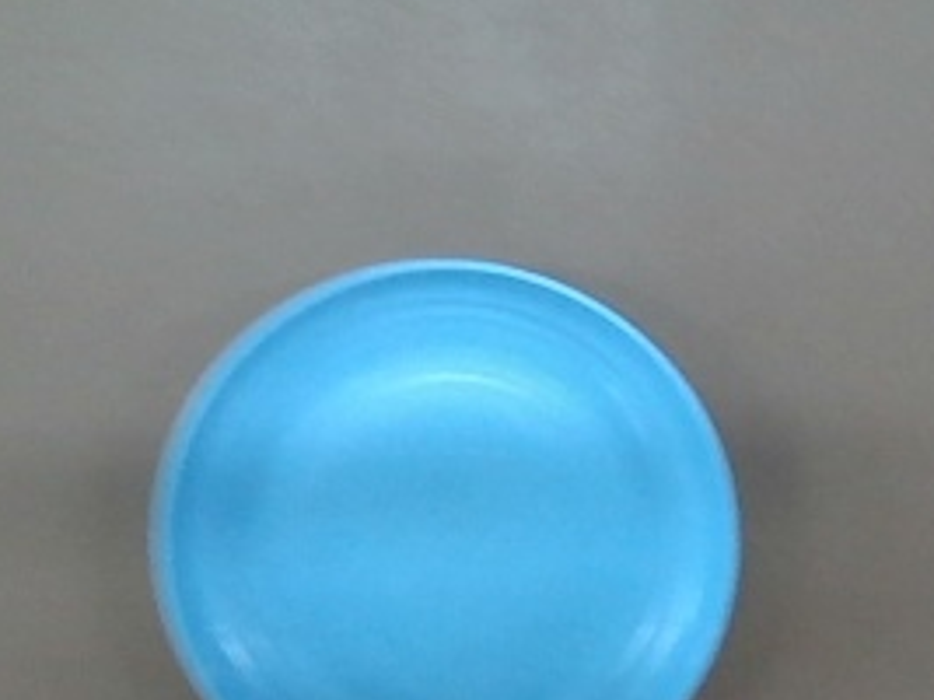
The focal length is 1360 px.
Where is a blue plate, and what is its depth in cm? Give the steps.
Location: (449, 519)
Edges: (152, 540), (736, 540)
Span in the image = 736 - 152 = 584 px
Real span ≈ 19.8 cm
Distance = focal length * real span / span in the image = 1360 * 19.8 / 584 = 46.1 cm
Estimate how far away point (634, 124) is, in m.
0.455
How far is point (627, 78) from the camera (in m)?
0.452
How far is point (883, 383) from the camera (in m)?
0.478
